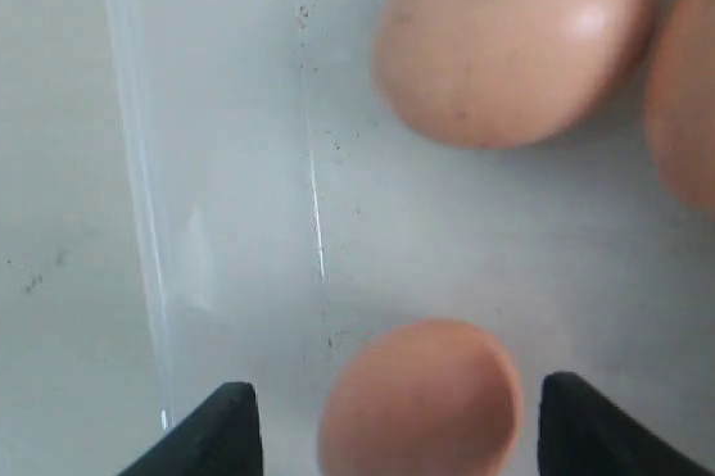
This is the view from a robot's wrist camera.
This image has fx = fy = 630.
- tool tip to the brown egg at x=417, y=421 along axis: 13 mm.
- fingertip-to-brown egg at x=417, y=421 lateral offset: Right by 5 mm.
